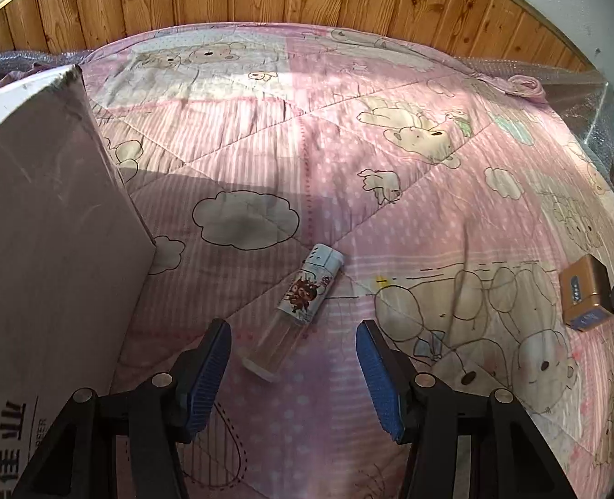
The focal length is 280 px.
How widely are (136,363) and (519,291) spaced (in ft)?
0.876

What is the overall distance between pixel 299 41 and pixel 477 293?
41.2 centimetres

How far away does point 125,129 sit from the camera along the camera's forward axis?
0.688 feet

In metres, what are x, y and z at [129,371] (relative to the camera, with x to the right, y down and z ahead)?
(-0.093, 0.065, 0.119)

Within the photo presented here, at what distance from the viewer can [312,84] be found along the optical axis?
10.85 inches

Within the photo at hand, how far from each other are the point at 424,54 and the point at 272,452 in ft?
1.949

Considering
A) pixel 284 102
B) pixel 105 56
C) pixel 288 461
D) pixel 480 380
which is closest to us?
pixel 288 461

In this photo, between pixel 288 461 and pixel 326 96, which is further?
pixel 326 96

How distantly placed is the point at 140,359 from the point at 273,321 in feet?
0.252

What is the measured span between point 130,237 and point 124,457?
0.118m

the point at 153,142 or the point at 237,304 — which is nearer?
the point at 237,304

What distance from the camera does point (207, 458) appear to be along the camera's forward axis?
0.341 feet

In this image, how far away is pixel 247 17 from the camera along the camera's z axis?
1.122 feet

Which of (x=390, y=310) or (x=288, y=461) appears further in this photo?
(x=390, y=310)

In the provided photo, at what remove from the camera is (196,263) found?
15.6 centimetres

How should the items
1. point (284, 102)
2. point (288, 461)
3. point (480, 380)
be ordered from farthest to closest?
point (284, 102)
point (480, 380)
point (288, 461)

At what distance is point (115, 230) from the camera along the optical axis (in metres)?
0.103

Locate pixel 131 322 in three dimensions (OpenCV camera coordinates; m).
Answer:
(-0.097, 0.041, 0.132)

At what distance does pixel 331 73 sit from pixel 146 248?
29.6 cm

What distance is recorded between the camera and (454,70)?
0.414 m

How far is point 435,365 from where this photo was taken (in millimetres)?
143

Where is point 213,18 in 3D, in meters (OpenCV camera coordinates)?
(-0.148, -0.382, 0.330)

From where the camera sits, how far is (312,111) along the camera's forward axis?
0.812ft
